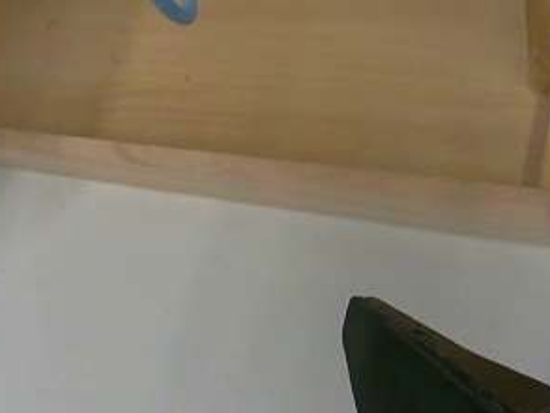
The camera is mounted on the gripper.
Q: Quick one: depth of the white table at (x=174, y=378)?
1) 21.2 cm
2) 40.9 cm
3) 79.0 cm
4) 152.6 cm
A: 2)
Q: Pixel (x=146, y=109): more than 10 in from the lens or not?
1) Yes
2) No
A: 1)
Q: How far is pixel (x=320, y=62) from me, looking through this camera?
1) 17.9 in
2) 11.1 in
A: 1)
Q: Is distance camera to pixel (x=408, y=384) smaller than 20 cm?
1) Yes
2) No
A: 1)
